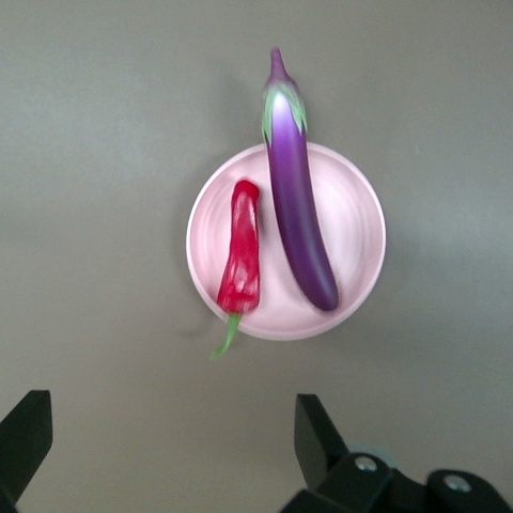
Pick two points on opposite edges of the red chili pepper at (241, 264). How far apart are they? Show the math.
Actual size ~ 16.0 cm
Opposite edges: (234, 335), (251, 182)
Apparent size = sqrt((251 - 234)**2 + (335 - 182)**2) = 154 px
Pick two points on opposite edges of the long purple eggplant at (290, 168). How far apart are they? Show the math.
Actual size ~ 23.4 cm
Opposite edges: (271, 60), (316, 306)
Apparent size = sqrt((316 - 271)**2 + (306 - 60)**2) = 250 px
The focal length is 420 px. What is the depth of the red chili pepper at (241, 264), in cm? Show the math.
Depth = focal length * actual size / apparent size = 420 * 16.0 / 154 = 43.6 cm
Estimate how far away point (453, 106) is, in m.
0.406
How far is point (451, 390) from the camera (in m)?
0.459
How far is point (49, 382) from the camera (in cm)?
48.9
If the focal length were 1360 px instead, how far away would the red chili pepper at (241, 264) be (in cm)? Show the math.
Depth = focal length * actual size / apparent size = 1360 * 16.0 / 154 = 141.3 cm
